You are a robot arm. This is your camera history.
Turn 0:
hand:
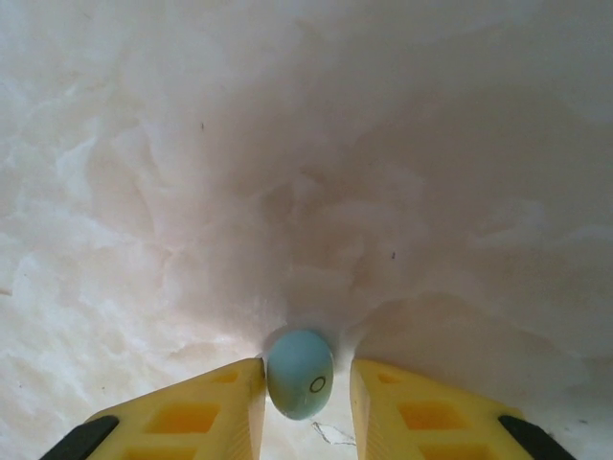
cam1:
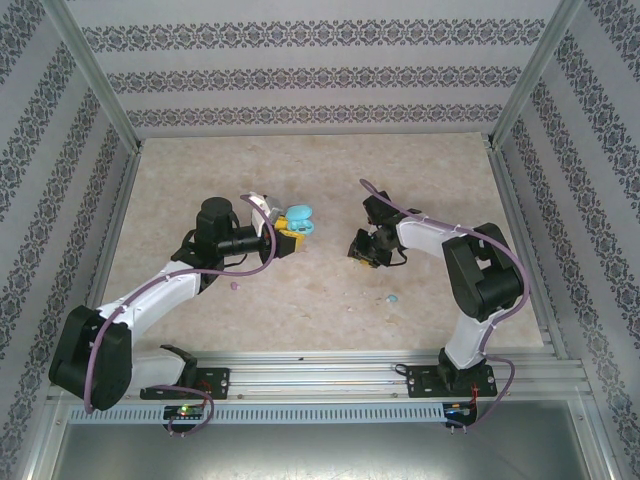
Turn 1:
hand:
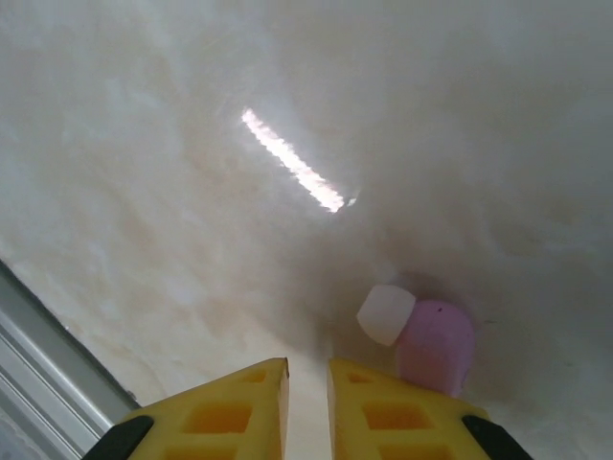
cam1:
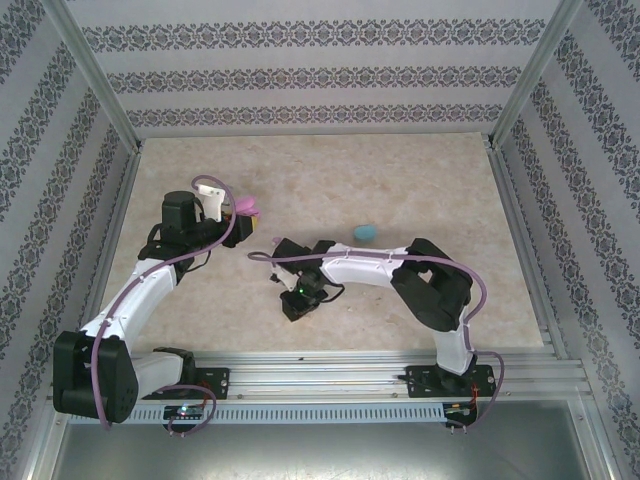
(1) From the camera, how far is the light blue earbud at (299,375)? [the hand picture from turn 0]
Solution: That's 8.3 cm.
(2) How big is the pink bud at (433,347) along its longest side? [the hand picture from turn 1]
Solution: About 2.6 cm, I think.
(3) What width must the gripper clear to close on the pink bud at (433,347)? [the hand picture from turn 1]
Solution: Somewhere near 1.7 cm.
